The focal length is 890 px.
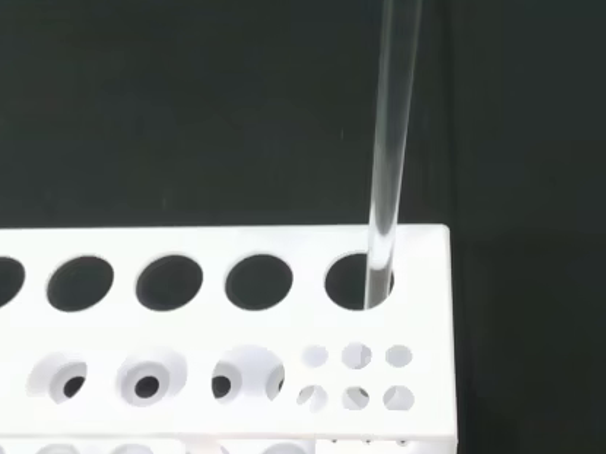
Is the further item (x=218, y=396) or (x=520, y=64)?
(x=520, y=64)

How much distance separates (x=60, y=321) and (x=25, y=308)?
0.043 ft

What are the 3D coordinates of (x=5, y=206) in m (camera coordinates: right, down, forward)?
(-0.136, -0.009, 0.417)

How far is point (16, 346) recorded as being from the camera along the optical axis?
276 millimetres

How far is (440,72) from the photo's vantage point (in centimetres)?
43.7

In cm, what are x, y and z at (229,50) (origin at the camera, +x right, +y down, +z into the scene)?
(-3.7, -9.1, 46.0)

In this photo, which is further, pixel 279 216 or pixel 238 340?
pixel 279 216

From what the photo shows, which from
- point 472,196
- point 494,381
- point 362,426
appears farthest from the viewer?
point 472,196

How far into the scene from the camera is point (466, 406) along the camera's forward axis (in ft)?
1.117

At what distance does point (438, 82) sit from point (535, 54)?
51 mm

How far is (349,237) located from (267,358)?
0.047 metres

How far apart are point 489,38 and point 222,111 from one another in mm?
140

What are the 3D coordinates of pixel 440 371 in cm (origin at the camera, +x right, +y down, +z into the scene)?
(3.9, 4.2, 25.6)

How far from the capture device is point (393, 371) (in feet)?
0.844

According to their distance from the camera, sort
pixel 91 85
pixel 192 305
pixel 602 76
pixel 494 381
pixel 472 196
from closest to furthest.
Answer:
1. pixel 192 305
2. pixel 494 381
3. pixel 472 196
4. pixel 602 76
5. pixel 91 85

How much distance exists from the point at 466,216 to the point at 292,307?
14.1 cm

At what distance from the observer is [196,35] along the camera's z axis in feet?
1.536

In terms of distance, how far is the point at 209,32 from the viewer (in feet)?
1.537

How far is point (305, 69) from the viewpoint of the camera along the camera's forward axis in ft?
1.468

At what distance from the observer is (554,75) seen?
0.429 m

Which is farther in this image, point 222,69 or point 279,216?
point 222,69

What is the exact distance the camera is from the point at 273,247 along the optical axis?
28.6 cm

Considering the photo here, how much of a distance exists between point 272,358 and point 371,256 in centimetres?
4.3
